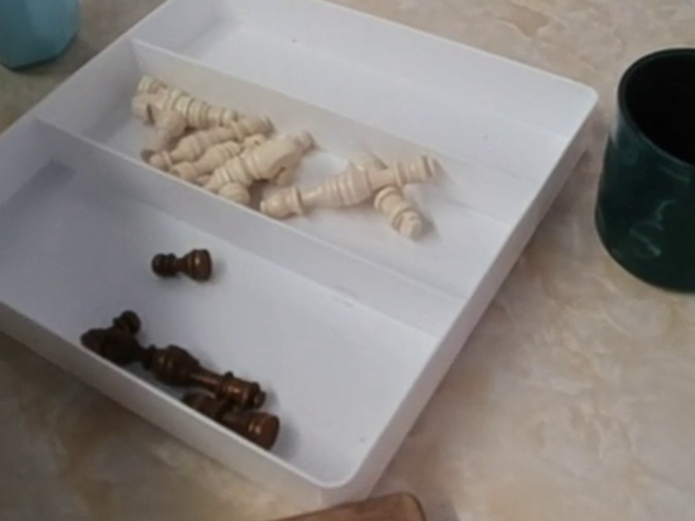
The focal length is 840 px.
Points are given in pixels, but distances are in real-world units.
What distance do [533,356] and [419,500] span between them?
87mm

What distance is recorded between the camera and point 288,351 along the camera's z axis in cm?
37.7

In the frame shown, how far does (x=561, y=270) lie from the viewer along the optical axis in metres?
0.403

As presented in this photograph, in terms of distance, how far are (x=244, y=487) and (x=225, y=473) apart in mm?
10

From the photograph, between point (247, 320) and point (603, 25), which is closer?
point (247, 320)

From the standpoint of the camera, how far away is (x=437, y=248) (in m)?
0.412

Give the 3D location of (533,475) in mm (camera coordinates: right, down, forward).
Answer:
(76, 88, 334)

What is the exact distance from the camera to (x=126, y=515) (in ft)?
1.090

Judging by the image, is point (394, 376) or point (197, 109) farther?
point (197, 109)

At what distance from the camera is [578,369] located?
1.200 ft

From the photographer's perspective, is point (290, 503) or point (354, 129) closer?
point (290, 503)

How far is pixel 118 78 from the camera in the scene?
492 mm

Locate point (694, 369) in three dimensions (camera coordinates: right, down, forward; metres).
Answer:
(0.157, 0.049, 0.362)

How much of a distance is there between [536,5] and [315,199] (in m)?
0.242

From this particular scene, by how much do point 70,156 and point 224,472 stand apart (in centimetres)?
20.8

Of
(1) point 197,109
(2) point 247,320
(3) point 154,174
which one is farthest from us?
(1) point 197,109

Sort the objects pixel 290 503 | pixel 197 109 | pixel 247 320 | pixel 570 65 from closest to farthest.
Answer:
pixel 290 503
pixel 247 320
pixel 197 109
pixel 570 65

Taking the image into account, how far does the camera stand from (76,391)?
0.372 m

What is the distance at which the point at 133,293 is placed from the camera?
403 millimetres

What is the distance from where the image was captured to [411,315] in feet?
1.240

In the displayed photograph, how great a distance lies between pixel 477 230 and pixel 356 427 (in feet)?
0.411

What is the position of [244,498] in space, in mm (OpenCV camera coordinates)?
(-42, 96, 335)

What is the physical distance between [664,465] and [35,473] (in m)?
0.266
